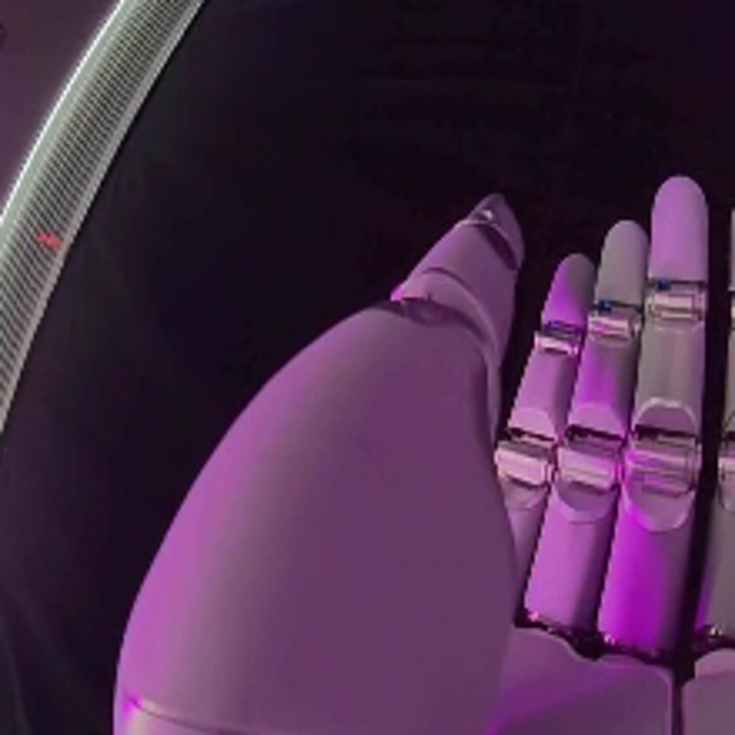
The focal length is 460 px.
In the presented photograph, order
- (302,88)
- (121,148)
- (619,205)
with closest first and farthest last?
(619,205), (302,88), (121,148)

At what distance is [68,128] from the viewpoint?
45.28 inches

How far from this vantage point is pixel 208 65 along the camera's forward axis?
46.63 inches

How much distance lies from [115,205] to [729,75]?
4.863 feet

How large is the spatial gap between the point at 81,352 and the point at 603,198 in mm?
1203

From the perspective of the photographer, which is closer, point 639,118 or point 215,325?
point 639,118

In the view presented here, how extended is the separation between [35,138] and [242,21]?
0.67 meters

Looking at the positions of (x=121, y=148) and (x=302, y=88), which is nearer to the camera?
(x=302, y=88)

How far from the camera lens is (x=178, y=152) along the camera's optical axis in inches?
43.89

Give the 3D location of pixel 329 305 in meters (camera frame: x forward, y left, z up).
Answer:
(0.784, 0.066, 0.084)

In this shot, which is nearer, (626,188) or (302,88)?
(626,188)

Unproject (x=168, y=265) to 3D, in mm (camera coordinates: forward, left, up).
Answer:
(1002, 459, 183)

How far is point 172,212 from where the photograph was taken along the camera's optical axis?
3.449 feet

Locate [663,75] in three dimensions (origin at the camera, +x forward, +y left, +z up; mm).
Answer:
(631, -507, 416)

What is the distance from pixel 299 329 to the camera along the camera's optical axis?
0.80 metres

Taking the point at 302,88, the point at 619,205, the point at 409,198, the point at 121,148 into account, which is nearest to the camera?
the point at 619,205

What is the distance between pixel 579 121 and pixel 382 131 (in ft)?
1.21

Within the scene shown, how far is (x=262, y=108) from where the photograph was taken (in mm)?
1018

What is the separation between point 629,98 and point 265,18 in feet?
3.21

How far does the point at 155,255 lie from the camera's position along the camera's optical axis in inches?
40.69

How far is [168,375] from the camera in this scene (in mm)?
910

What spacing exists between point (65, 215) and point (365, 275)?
104.4 cm

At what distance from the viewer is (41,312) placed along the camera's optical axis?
1.22 metres
